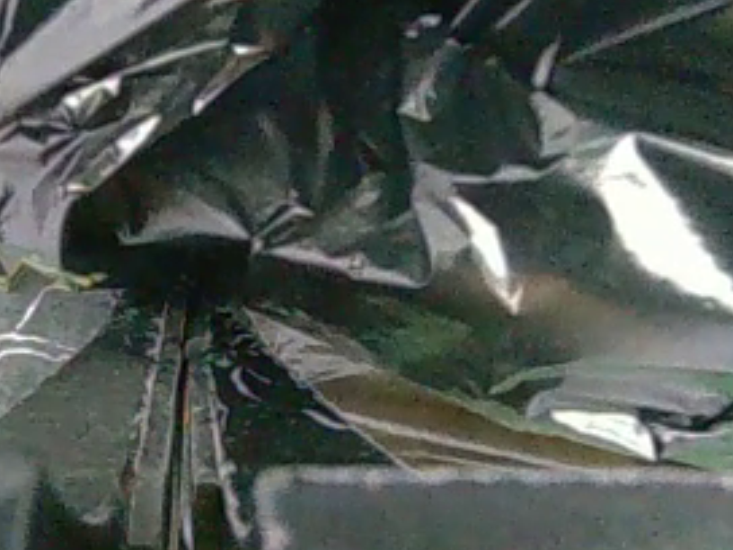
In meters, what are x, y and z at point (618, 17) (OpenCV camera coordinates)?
(0.023, -0.024, 0.099)

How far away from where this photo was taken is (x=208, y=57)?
10.0 centimetres

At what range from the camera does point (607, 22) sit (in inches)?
3.91

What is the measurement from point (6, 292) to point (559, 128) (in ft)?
0.968

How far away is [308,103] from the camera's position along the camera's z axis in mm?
113

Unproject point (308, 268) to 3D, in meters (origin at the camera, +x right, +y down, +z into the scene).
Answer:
(-0.007, -0.001, 0.117)

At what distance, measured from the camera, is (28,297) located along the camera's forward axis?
0.361m

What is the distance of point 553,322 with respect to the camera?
0.110 m

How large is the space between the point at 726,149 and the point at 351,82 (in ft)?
0.121

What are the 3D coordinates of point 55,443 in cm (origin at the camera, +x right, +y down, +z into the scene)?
(-2.5, 1.3, 8.3)

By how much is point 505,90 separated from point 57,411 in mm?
53

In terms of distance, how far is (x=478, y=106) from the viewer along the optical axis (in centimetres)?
10.7

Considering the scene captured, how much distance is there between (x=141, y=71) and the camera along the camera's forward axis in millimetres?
100

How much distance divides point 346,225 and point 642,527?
0.256 feet

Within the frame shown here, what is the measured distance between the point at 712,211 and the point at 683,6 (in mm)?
19

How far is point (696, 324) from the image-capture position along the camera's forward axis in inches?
4.20

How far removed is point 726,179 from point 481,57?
2.5 cm

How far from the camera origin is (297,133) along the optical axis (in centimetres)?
11.3
